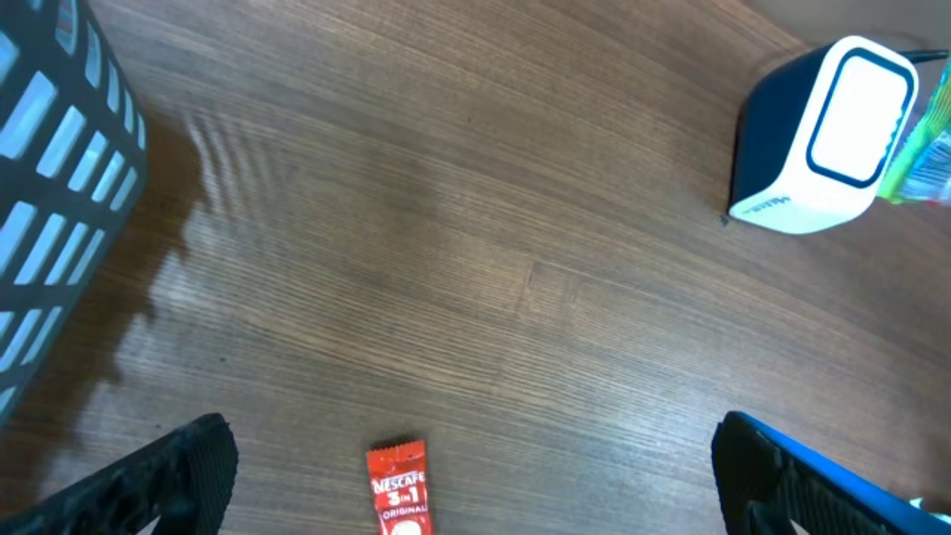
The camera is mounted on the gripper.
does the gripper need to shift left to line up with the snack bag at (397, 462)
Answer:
Yes
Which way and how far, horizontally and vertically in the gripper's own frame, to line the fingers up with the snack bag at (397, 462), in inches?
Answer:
1.9 in to the left, then 6.1 in down
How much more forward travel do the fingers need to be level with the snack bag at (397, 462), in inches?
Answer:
5.3 in
